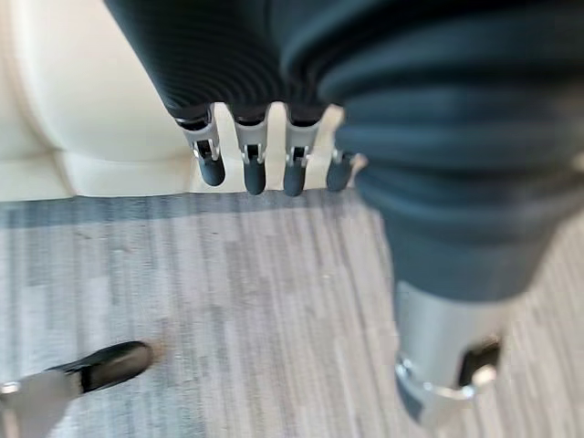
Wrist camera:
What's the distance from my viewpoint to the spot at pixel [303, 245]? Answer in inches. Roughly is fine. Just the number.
29
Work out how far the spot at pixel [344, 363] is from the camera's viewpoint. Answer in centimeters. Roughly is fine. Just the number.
71
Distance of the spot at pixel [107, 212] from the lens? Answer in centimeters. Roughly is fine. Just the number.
59
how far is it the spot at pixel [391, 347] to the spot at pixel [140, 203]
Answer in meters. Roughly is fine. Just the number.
0.71
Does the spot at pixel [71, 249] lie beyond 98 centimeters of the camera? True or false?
False
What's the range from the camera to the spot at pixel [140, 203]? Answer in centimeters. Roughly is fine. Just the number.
62
